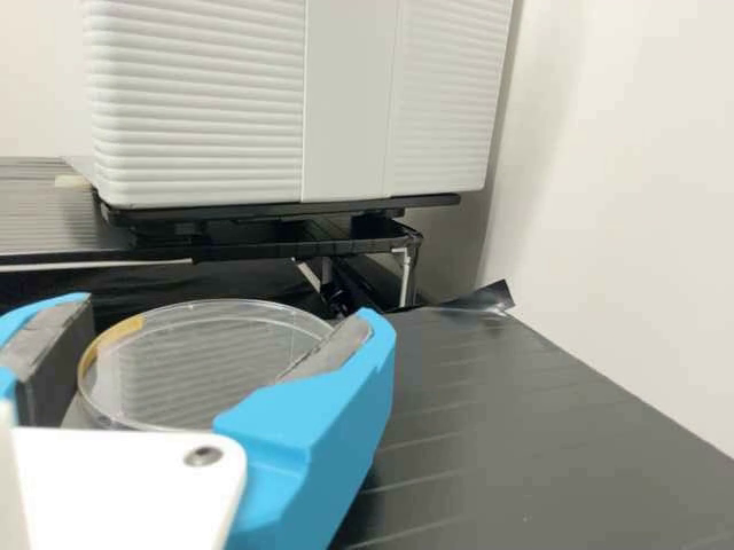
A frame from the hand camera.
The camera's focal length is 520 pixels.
depth reading for the spot at [346, 207] - 40 centimeters
camera-nearest of the spot at [55, 54] and the spot at [334, 209] - the spot at [334, 209]
viewer distance to the spot at [159, 303] - 69 centimeters
